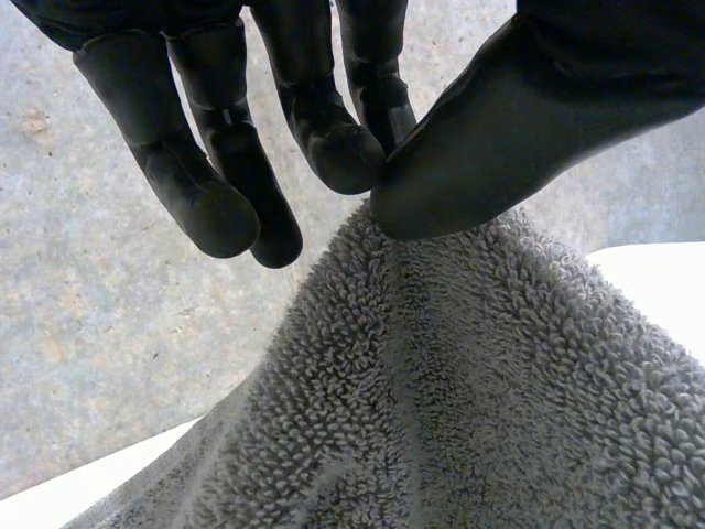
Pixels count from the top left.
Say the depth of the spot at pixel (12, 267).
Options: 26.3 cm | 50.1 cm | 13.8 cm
50.1 cm
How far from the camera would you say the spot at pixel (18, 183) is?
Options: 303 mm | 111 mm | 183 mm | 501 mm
501 mm
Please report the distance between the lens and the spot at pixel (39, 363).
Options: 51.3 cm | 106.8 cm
51.3 cm
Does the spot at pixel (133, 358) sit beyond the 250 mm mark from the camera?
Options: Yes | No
Yes
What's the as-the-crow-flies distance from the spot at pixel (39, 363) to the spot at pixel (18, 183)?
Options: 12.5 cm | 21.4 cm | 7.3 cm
21.4 cm
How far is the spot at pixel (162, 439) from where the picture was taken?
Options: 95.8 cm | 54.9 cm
54.9 cm
